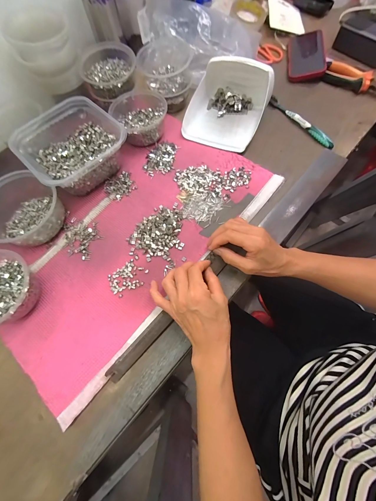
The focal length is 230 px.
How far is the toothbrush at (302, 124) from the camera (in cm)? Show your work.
Opposite edges: (270, 99), (333, 147)
True span parallel to the image plane ~ 16.9 cm
Apparent span = sqrt((333 - 270)**2 + (147 - 99)**2) = 79 px
Depth = focal length * true span / apparent span = 230 * 16.9 / 79 = 49.2 cm
